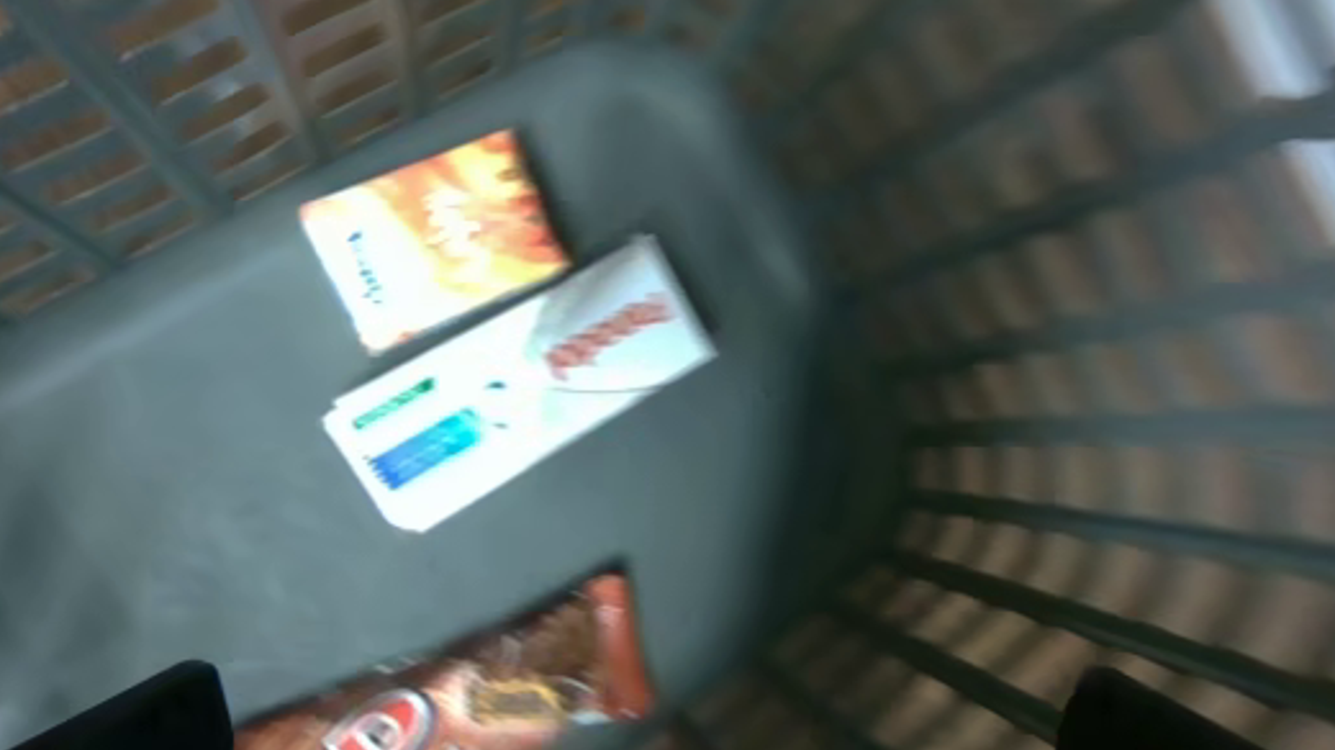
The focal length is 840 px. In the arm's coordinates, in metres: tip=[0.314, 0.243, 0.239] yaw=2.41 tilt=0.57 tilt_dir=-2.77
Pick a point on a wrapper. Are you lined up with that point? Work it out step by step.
Wrapper: at (435, 723)
Going straight down, the gripper lands at: (483, 537)
Gap right in the picture ~ -0.017 m
Gap up in the picture ~ -0.061 m
Picture right, in the arm's axes = (cos(yaw), sin(yaw)) = (cos(2.41), sin(2.41)) = (-0.744, 0.668)
Picture up, in the arm's axes = (-sin(yaw), cos(yaw)) = (-0.668, -0.744)
Move = gap right * picture right + gap up * picture up = -0.017 * (-0.744, 0.668) + (-0.061) * (-0.668, -0.744) = (0.053, 0.034) m
Goal = tip + move = (0.314, 0.243) + (0.053, 0.034) = (0.367, 0.277) m
Length of the move = sqrt(0.053**2 + 0.034**2) = 0.063 m
Lined up (within 0.02 m)? 0.063 >= 0.02, so no
